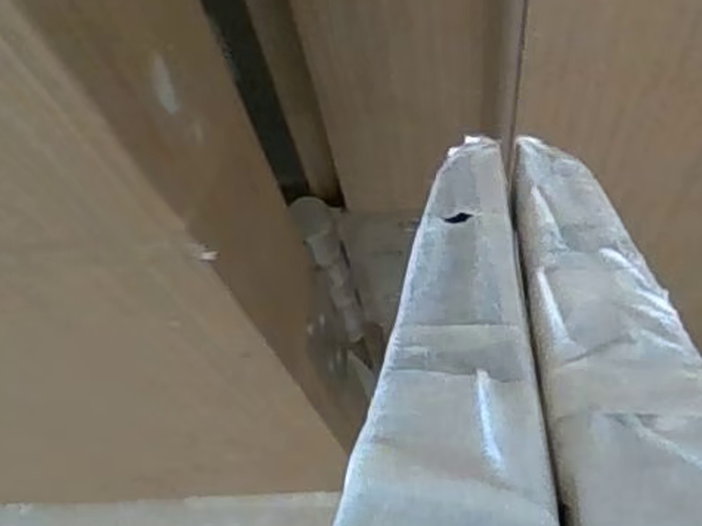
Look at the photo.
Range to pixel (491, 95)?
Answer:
About 11.3 in
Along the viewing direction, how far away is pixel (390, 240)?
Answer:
About 15.5 in
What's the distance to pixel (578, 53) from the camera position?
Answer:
About 9.7 in
